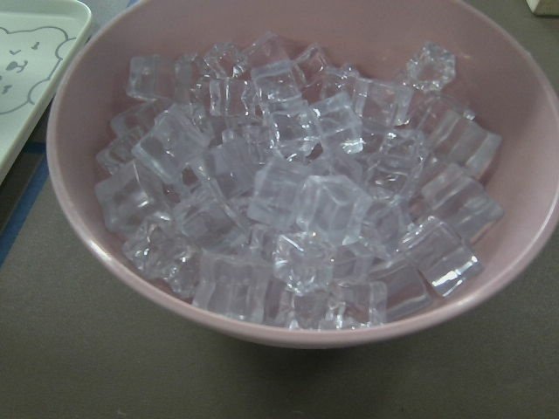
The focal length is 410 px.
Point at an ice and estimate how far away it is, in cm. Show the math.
Pixel: (445, 259)
Opposite edges: (417, 227), (464, 282)
Size in the image = √((464 − 417)² + (282 − 227)²) = 72 px
Physical size ≈ 2.9 cm
Distance from the camera = focal length × physical size ÷ size in the image = 410 × 2.9 ÷ 72 = 16.5 cm
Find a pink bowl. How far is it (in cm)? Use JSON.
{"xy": [373, 34], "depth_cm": 22.8}
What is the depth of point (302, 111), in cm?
20.4
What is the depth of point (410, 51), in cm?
22.2
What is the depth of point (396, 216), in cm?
17.5
